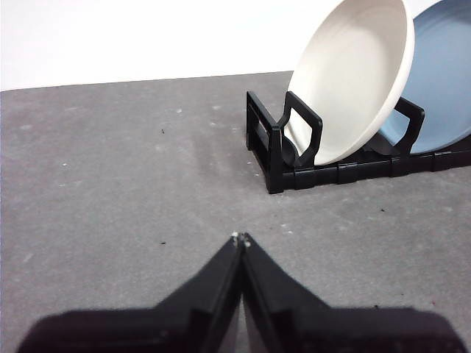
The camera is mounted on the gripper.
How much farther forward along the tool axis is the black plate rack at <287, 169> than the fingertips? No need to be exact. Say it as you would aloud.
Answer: Twenty-three centimetres.
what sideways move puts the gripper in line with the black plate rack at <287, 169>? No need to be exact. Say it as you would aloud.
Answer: Five centimetres to the right.
